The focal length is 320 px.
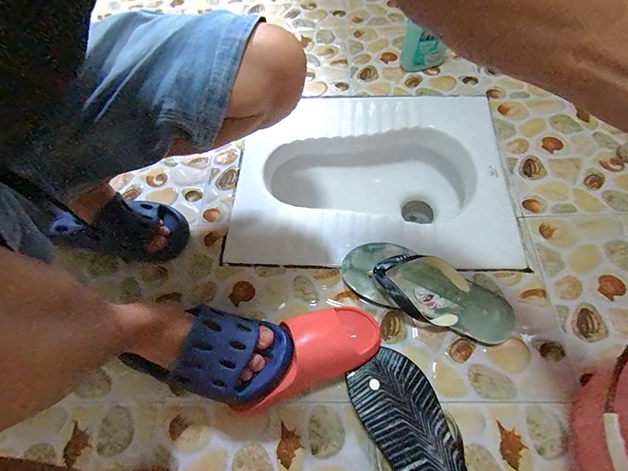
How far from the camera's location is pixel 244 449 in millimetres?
448

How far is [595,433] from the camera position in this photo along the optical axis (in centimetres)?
41.0

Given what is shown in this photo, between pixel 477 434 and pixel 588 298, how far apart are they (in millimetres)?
282

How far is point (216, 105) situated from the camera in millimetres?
414

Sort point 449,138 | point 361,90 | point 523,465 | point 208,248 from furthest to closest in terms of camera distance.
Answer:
point 361,90 > point 449,138 > point 208,248 > point 523,465

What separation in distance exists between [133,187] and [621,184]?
94.0cm

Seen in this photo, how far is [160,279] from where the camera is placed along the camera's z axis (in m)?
0.565

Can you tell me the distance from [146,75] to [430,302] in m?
0.496

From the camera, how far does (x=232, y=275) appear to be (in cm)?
57.0

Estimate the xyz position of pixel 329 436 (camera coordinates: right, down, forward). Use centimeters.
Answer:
(2.2, 28.0, 44.7)

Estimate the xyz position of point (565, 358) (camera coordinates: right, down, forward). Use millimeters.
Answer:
(371, 181, 463)

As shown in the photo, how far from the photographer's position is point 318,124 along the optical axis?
0.717 meters

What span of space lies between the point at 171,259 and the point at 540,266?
63.5cm

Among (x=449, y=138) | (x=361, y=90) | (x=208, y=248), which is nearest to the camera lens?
(x=208, y=248)

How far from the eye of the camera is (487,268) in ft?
1.760

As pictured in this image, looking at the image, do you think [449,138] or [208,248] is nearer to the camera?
[208,248]

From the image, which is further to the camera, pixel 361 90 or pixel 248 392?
pixel 361 90

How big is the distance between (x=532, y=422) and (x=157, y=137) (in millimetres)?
638

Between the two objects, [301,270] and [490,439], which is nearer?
[490,439]

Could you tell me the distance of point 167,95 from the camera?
395 mm

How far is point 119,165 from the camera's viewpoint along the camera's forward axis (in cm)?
43.7

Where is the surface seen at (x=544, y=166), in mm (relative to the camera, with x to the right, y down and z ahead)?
(448, -133, 617)

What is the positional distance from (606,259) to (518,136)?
11.33 inches
